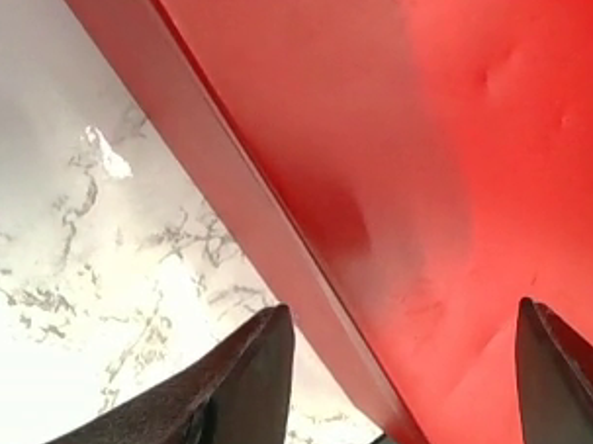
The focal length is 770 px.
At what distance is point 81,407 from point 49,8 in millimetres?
106

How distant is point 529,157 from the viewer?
6.44 inches

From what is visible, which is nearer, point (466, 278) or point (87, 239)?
point (466, 278)

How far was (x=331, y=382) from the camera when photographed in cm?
27.6

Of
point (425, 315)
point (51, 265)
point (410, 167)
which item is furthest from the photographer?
point (51, 265)

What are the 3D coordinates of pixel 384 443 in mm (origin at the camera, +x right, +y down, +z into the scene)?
(37, 91, 314)

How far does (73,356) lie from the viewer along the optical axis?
20.6 centimetres

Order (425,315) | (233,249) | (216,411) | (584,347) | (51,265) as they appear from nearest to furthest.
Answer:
(216,411) → (584,347) → (425,315) → (51,265) → (233,249)

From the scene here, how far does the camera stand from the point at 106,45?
0.537 feet

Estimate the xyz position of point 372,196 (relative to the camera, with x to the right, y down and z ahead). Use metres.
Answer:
(0.014, -0.005, 0.141)

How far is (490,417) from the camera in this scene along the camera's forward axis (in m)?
0.20

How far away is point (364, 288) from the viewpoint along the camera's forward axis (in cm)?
15.1

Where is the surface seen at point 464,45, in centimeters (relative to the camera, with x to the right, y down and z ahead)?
(3.1, -3.2, 13.8)

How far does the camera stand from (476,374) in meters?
0.19

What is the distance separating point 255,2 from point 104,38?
0.177 ft

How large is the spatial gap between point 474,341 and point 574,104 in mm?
60

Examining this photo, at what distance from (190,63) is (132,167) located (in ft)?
0.28

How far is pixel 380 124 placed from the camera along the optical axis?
135 mm

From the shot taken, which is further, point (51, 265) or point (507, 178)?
point (51, 265)

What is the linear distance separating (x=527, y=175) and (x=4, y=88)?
112mm

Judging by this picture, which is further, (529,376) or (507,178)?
(507,178)

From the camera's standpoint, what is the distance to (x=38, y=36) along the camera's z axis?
16.6cm
